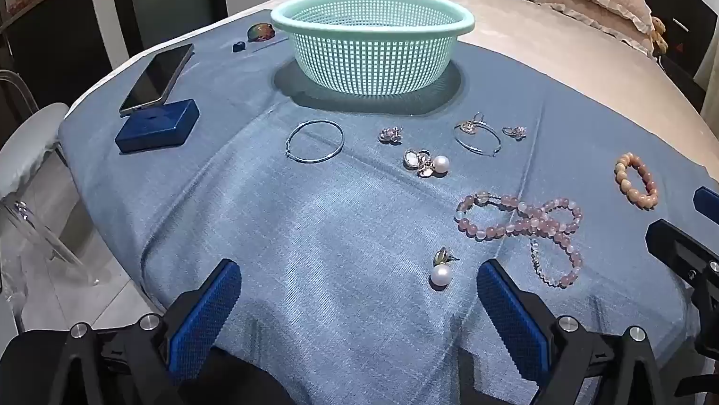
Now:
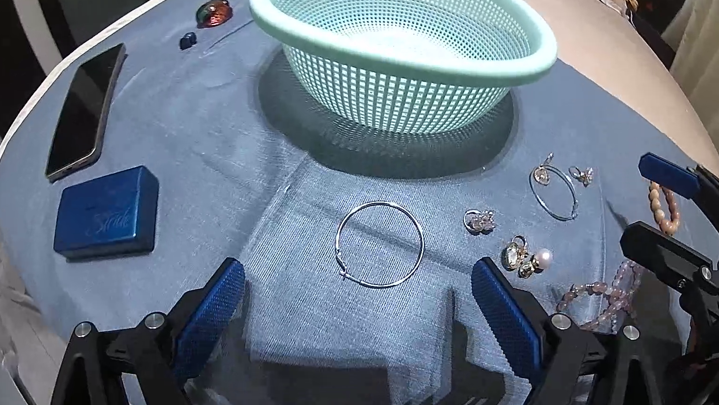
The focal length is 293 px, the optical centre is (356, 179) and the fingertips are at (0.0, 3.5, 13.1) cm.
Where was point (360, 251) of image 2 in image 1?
[301, 143]
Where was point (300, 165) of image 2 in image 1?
[283, 102]
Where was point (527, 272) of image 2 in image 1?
[425, 174]
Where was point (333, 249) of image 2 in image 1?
[285, 141]
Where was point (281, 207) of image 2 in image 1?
[263, 119]
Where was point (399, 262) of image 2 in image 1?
[324, 152]
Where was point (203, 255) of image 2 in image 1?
[211, 146]
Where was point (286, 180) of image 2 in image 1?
[271, 107]
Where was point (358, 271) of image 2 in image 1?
[296, 153]
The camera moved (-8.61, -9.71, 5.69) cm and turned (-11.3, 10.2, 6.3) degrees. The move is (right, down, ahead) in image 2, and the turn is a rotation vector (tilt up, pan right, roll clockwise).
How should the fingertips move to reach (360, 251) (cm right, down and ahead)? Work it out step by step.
Match in image 1: (301, 143)
Lens distortion: small
With the camera's turn undone = (301, 143) rotated by (11.3, -10.2, -6.3) degrees = (233, 88)
Parallax in y = 88 - 251 = -163 px
Pixels from centre = 88 - 179 = -91 px
Depth = (focal length * move down - pixels from centre * move ahead) / parallax = (293 * (-9.71) - (-91) * 5.69) / (-163) = (-2845.03 - (-517.79)) / (-163) = -2327.24 / (-163) = 14.3 cm
Right of the camera = (x - centre x) * depth / focal length = (360 - 356) * 14.3 / 293 = 0.2 cm
Down from the camera = (y - centre y) * depth / focal length = (251 - 179) * 14.3 / 293 = 3.5 cm
From the fingertips = (right, down, depth) - fingertips = (0.2, 3.5, 14.3) - (0.0, 3.5, 13.1) = (0.2, 0.0, 1.2) cm
Would the fingertips close on that exact spot? maybe
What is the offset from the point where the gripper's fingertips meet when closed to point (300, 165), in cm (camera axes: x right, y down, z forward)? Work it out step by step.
Match in image 1: (283, 102)
Lens distortion: small
With the camera's turn undone = (283, 102) rotated by (11.3, -10.2, -6.3) degrees = (203, 41)
Parallax in y = 41 - 165 = -124 px
Pixels from centre = 41 - 179 = -138 px
Depth = (focal length * move down - pixels from centre * move ahead) / parallax = (293 * (-9.71) - (-138) * 5.69) / (-124) = (-2845.03 - (-785.22)) / (-124) = -2059.81 / (-124) = 16.6 cm
Right of the camera = (x - centre x) * depth / focal length = (300 - 356) * 16.6 / 293 = -3.2 cm
Down from the camera = (y - centre y) * depth / focal length = (165 - 179) * 16.6 / 293 = -0.8 cm
From the fingertips = (right, down, depth) - fingertips = (-3.2, -0.8, 16.6) - (0.0, 3.5, 13.1) = (-3.2, -4.3, 3.5) cm
Would the fingertips close on that exact spot? no
